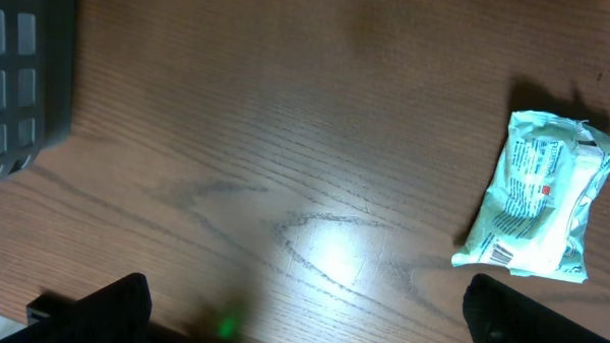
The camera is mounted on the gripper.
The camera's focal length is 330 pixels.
Of the two, point (320, 173) and point (124, 337), which one is farther back? -> That's point (320, 173).
Of the two, point (380, 257) and point (171, 309), which one is farther back? -> That's point (171, 309).
Of the two, point (77, 248) and point (255, 214), which one is farther back? -> That's point (77, 248).
Checking: how far is point (375, 173) from my camera right now? -> It's about 26.2 centimetres away.
I need the actual distance from point (375, 173) to point (77, 248), not the on-screen one. -> Roughly 31.7 centimetres.
